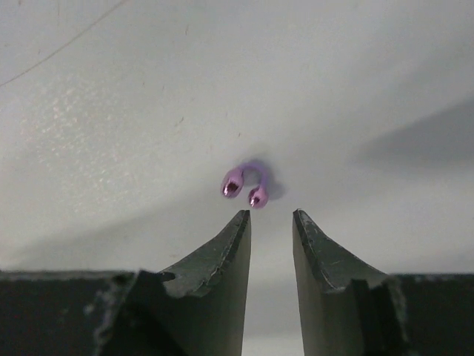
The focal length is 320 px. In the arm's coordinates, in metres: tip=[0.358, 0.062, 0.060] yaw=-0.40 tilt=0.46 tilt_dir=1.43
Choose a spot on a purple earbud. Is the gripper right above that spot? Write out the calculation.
Purple earbud: pixel (233, 179)
Spot straight below the gripper: (282, 173)
Offset right in the image ≈ -0.030 m
Offset up in the image ≈ -0.004 m
Image right, in the arm's axes = (cos(yaw), sin(yaw)) = (cos(-0.40), sin(-0.40)) = (0.921, -0.389)
Image up, in the arm's axes = (-sin(yaw), cos(yaw)) = (0.389, 0.921)
Move = offset right × image right + offset up × image up = -0.030 × (0.921, -0.389) + (-0.004) × (0.389, 0.921) = (-0.029, 0.008) m
Target = tip + move = (0.358, 0.062) + (-0.029, 0.008) = (0.329, 0.070) m
Length of the move = √((-0.029)² + 0.008²) = 0.030 m
Lined up (within 0.02 m)? 0.030 ≥ 0.02, so no
